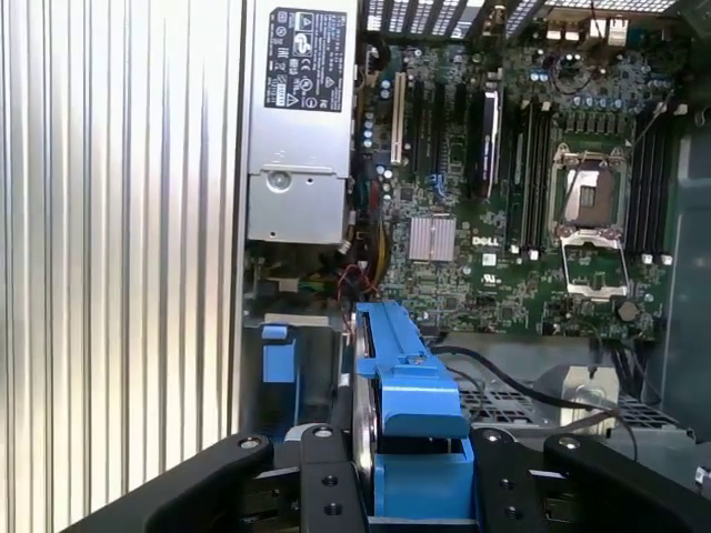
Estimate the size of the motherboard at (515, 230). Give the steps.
Actual size ≈ 28.7 cm
Opposite edges: (511, 332), (524, 46)
Apparent size = √((524 - 511)² + (332 - 46)²) = 286 px
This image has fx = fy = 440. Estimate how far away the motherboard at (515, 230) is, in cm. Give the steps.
Distance = focal length × actual size / apparent size = 440 × 28.7 / 286 = 44.2 cm
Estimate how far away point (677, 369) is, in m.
0.431
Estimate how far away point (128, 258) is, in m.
0.459
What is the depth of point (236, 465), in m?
0.089
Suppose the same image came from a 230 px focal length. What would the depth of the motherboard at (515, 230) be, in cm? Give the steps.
Distance = focal length × actual size / apparent size = 230 × 28.7 / 286 = 23.1 cm
